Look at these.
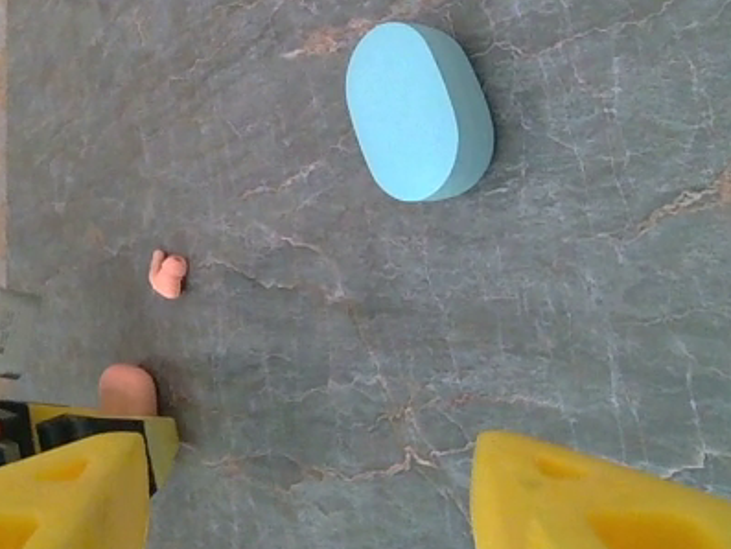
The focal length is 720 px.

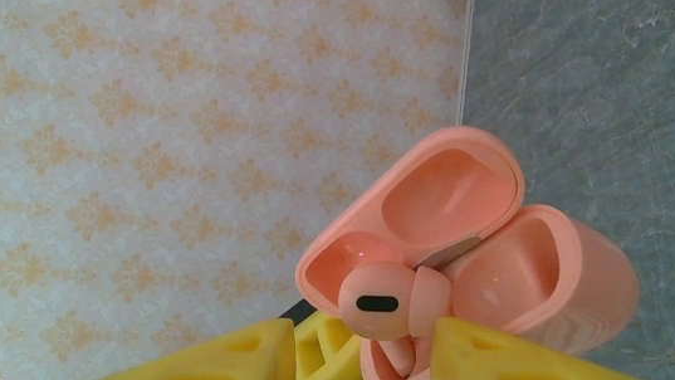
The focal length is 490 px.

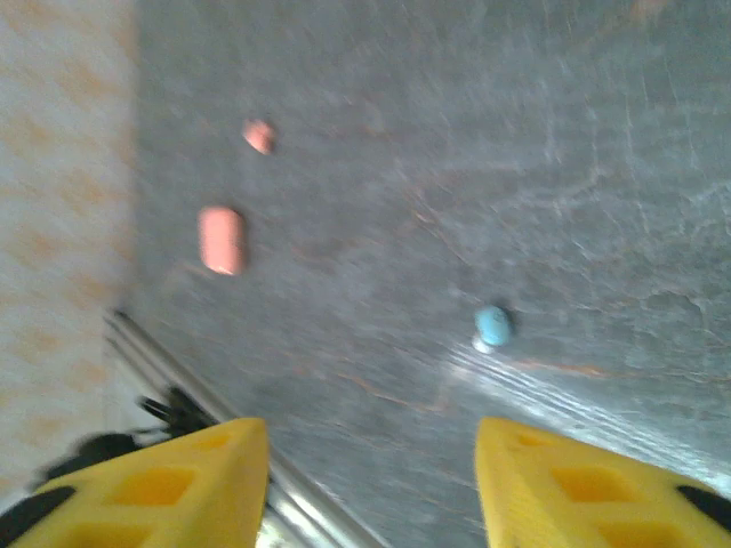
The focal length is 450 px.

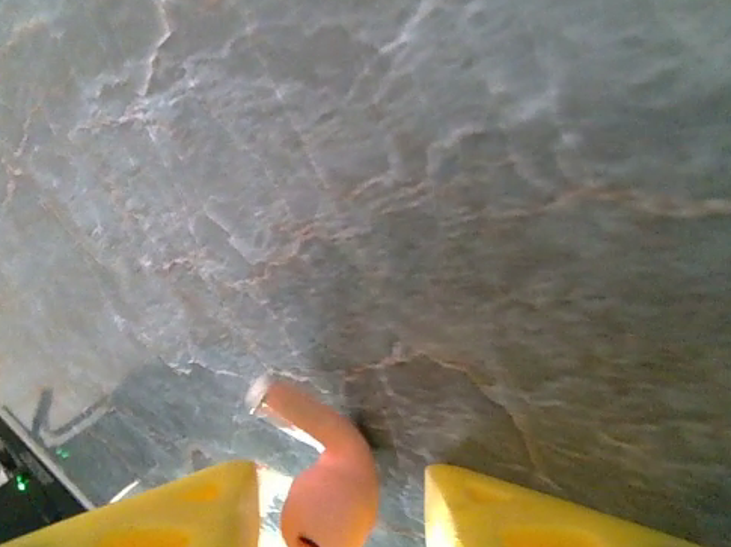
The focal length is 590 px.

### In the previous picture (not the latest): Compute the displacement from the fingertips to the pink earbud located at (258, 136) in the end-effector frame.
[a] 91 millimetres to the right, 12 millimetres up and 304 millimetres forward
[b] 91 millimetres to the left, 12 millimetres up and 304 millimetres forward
b

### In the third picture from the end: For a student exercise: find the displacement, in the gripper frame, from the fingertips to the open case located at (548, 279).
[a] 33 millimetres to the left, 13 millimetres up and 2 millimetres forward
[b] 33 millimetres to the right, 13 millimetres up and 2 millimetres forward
b

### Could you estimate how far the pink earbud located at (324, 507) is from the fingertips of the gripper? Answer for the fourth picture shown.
6 millimetres

